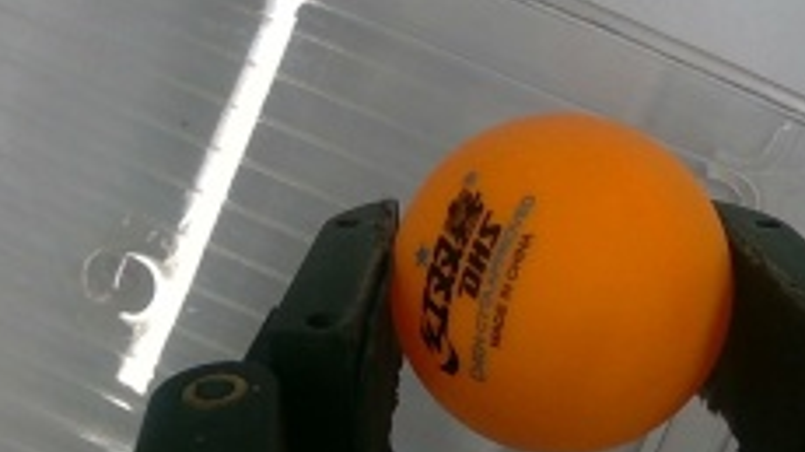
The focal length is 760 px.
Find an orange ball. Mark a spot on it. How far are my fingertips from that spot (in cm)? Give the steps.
Where the fingertips would meet: pixel (547, 264), depth ≈ 11.4 cm
Orange ball: pixel (561, 289), depth ≈ 7.2 cm
Ahead = object depth − fingertip depth = 7.2 − 11.4 = -4.2 cm
Right of the fingertips ≈ -0.2 cm
Down from the fingertips ≈ 0.0 cm
Straight-line distance = √(ahead² + right² + down²) = √((-4.2)² + (-0.2)² + 0.0²) = 4.2 cm
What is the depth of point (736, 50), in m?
0.170
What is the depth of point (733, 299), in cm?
8.5
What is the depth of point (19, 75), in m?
0.179
